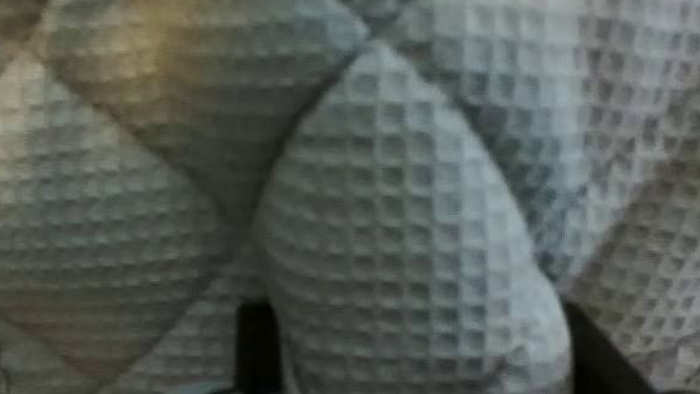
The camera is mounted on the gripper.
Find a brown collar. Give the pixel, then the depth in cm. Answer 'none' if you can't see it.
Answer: none
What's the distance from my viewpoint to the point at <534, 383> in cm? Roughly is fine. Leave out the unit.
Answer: 14
